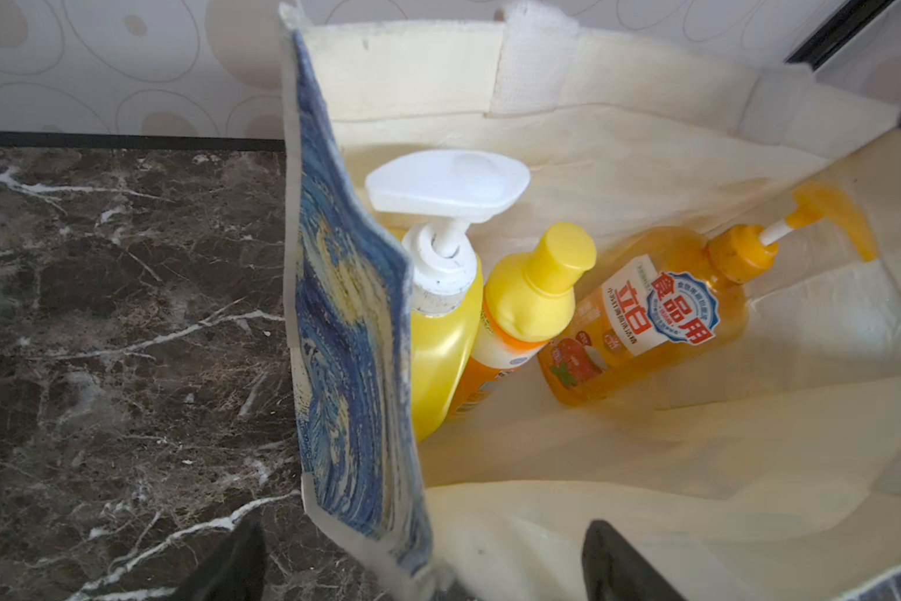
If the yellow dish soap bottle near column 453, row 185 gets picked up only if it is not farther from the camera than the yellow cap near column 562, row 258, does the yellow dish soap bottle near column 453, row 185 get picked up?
Yes
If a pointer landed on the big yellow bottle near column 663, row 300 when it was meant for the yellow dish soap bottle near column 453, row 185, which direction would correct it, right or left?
Left
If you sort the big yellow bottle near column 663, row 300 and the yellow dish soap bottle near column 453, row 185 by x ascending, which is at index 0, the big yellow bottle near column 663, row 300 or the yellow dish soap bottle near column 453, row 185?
The yellow dish soap bottle
